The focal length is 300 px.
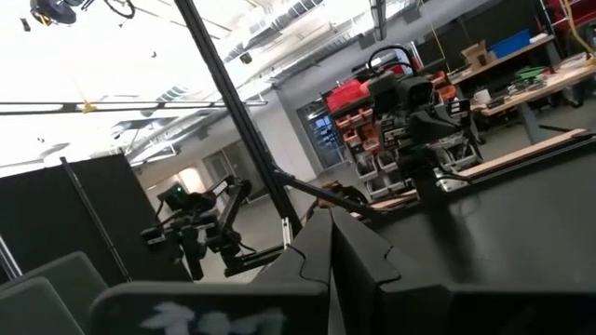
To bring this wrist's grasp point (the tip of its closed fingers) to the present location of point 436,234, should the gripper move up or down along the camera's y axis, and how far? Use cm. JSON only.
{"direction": "down", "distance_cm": 10.6}

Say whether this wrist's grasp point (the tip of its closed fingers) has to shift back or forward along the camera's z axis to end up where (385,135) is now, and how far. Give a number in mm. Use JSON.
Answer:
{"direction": "forward", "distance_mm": 451}

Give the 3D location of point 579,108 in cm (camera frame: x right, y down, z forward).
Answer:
(320.4, -70.2, 340.8)

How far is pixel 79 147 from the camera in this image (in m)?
4.387

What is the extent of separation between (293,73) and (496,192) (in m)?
4.791

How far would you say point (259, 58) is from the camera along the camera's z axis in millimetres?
4830

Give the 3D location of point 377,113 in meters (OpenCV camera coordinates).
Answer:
(0.166, -0.118, 0.635)

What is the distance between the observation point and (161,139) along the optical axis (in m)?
5.012

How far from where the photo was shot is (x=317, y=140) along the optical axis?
5098 mm

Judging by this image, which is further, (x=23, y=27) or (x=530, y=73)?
(x=23, y=27)

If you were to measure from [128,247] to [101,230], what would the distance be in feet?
0.796

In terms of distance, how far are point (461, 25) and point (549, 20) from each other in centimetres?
90.9

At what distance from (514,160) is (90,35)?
3995mm

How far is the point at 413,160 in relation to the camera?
705 mm

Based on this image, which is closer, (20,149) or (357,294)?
(357,294)

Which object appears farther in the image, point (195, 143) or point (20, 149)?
point (195, 143)

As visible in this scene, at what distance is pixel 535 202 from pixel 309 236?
60.7cm

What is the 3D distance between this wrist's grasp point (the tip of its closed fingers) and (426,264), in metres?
0.458

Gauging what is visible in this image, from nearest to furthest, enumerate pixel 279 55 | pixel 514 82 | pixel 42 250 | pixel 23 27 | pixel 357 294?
1. pixel 357 294
2. pixel 42 250
3. pixel 514 82
4. pixel 23 27
5. pixel 279 55

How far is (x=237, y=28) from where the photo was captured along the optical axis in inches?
164.83

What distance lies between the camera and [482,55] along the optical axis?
3380 mm

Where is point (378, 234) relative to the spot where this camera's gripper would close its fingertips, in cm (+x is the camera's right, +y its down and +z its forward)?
(17.8, 13.4, 60.4)

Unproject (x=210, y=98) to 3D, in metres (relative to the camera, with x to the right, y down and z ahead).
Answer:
(-1.477, -1.201, 5.045)

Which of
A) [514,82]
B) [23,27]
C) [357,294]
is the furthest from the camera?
[23,27]

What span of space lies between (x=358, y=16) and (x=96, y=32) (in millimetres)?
3541

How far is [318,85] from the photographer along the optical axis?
5086 millimetres

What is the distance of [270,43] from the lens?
185.07 inches
